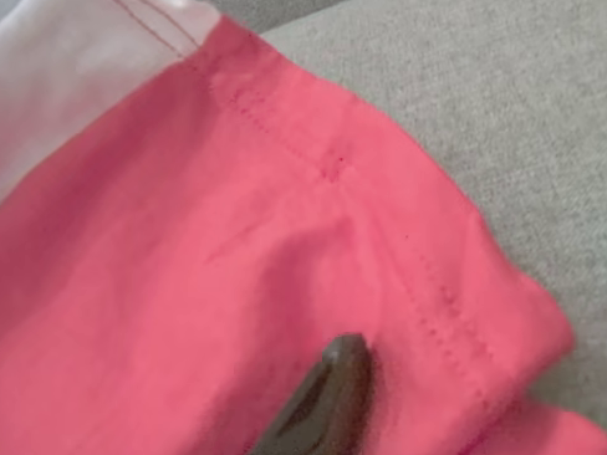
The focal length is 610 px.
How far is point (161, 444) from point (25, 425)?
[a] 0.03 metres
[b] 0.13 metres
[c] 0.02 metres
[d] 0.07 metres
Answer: a
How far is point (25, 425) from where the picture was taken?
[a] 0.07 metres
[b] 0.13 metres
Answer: b
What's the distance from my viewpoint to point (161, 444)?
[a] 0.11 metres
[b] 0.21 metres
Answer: a
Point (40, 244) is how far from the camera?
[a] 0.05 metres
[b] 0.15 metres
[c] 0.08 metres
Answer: b
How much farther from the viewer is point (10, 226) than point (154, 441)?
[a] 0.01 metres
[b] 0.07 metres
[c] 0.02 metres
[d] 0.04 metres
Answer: d
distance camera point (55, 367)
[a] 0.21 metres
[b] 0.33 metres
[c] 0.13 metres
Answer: c
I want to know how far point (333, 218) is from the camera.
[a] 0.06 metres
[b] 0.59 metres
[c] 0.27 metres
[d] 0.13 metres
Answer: d
